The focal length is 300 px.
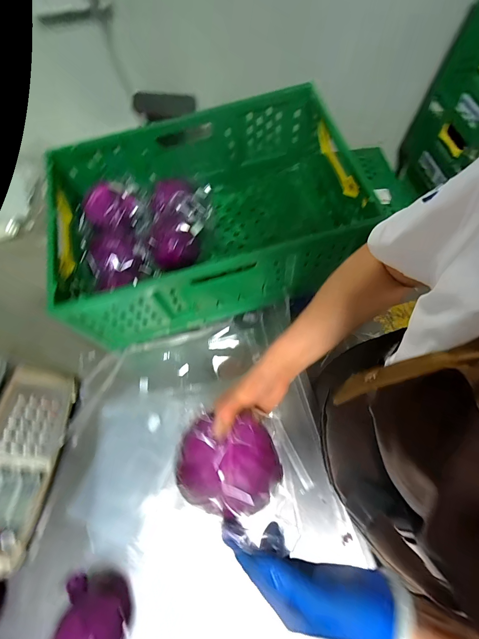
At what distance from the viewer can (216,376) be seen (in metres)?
0.67

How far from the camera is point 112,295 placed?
52.1cm

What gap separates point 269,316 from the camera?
2.329ft

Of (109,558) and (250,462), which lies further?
(109,558)

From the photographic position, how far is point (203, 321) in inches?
26.65

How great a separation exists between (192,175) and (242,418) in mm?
651

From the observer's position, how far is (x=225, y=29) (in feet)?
3.78

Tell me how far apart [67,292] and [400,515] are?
58.5 centimetres

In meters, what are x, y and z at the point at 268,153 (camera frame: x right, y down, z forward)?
(0.076, -0.433, 0.787)

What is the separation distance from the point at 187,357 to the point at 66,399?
0.841 ft

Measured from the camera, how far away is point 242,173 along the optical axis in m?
0.81

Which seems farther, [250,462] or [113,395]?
[113,395]

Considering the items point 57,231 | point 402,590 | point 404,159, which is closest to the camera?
point 402,590

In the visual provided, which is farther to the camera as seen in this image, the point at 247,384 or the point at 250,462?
the point at 247,384

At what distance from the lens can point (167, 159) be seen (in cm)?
71.3

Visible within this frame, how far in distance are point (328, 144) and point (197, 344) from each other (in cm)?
50.9

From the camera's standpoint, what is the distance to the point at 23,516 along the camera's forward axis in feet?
1.74

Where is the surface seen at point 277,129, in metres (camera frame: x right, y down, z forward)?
(0.092, -0.462, 0.731)

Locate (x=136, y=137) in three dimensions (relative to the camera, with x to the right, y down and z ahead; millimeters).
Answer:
(-223, -395, 654)

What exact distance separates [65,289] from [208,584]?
1.946 ft

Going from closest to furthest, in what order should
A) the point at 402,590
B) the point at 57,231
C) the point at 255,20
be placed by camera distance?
the point at 402,590
the point at 57,231
the point at 255,20

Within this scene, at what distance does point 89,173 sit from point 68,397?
498mm

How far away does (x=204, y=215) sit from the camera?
0.73m
